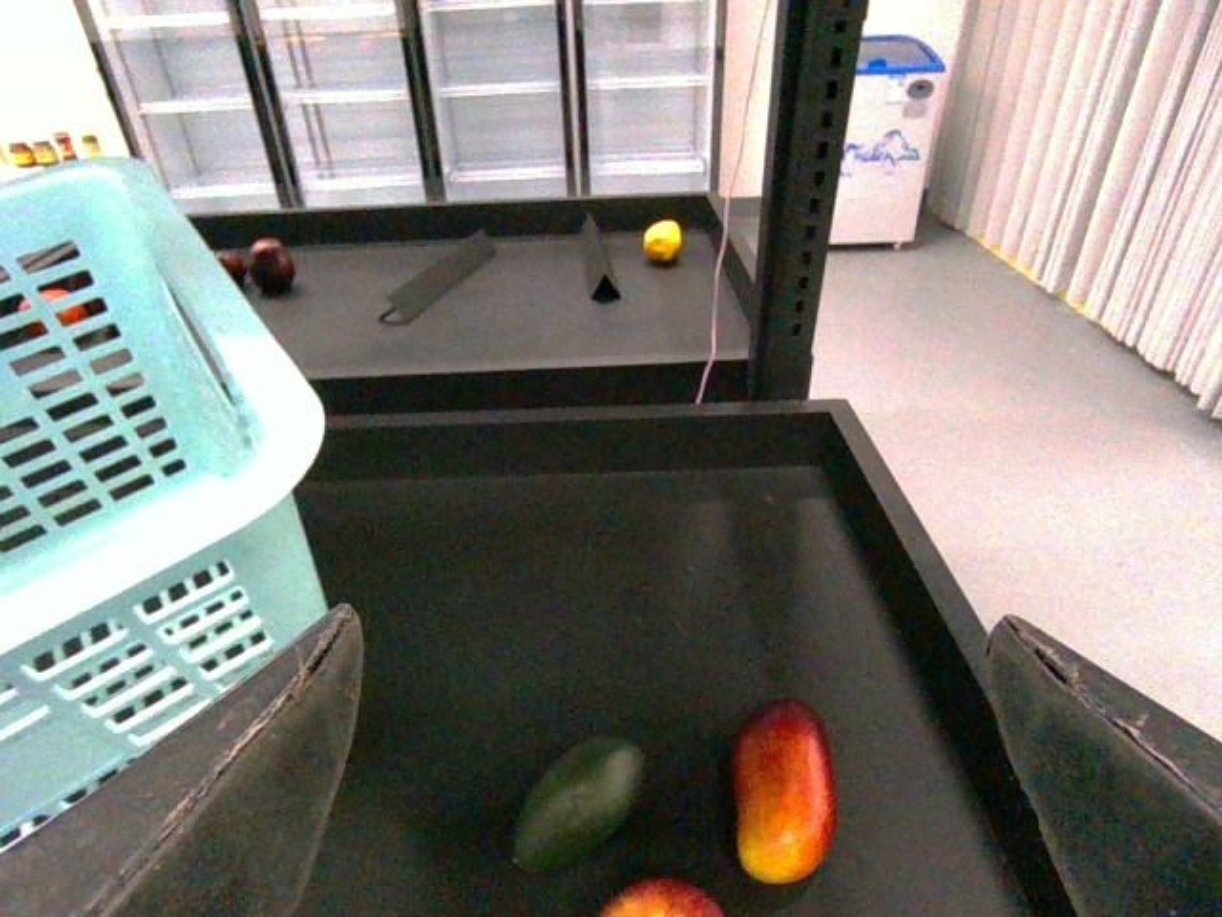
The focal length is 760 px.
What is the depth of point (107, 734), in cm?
26.2
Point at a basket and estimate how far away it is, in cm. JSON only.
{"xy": [115, 383], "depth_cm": 43.2}
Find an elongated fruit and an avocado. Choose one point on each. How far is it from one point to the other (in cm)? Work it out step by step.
Elongated fruit: at (783, 788), depth ≈ 46.3 cm
Avocado: at (577, 805), depth ≈ 46.0 cm
Gap in the image plane ≈ 12.6 cm
Depth gap = 46.3 - 46.0 = 0.3 cm
Straight-line distance = √(gap in the image plane² + depth gap²) = √(12.6² + 0.3²) = 12.6 cm
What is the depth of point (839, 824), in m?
0.489
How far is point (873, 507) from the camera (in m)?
0.695
